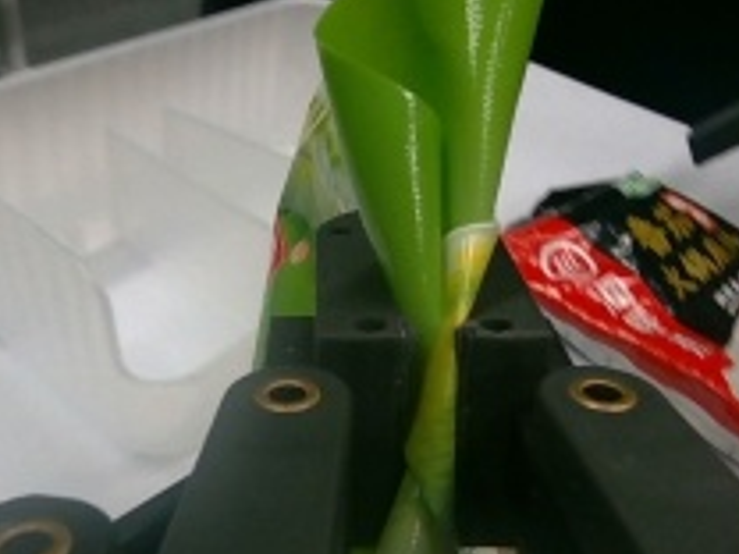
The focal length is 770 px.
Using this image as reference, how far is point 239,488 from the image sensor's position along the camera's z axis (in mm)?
64

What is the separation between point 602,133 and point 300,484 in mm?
537

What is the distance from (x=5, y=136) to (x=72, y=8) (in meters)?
2.195

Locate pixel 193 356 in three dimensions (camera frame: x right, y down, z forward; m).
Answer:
(-0.075, 0.034, 0.327)

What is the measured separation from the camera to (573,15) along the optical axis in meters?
1.139

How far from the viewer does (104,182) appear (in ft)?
1.176

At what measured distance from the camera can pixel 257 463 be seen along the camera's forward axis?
67 millimetres

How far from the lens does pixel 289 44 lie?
41.7 cm

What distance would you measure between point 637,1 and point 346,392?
3.666ft

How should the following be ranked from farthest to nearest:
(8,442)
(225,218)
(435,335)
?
(225,218), (8,442), (435,335)

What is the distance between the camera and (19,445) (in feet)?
0.919

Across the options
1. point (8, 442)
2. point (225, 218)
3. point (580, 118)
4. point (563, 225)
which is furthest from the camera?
point (580, 118)

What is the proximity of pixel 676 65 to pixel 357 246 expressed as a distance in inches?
41.80

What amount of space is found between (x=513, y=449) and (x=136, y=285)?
297 millimetres

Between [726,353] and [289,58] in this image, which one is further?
[289,58]

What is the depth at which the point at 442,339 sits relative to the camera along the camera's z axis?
90 mm

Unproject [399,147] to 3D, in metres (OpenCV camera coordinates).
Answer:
(0.004, -0.015, 0.093)

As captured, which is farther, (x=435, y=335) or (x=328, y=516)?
(x=435, y=335)

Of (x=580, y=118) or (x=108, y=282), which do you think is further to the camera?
(x=580, y=118)

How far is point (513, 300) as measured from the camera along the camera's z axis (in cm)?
9.2

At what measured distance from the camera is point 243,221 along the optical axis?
30.7cm

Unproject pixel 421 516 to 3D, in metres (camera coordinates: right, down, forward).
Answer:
(0.006, 0.027, 0.086)

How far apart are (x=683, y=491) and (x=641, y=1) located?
3.681 feet
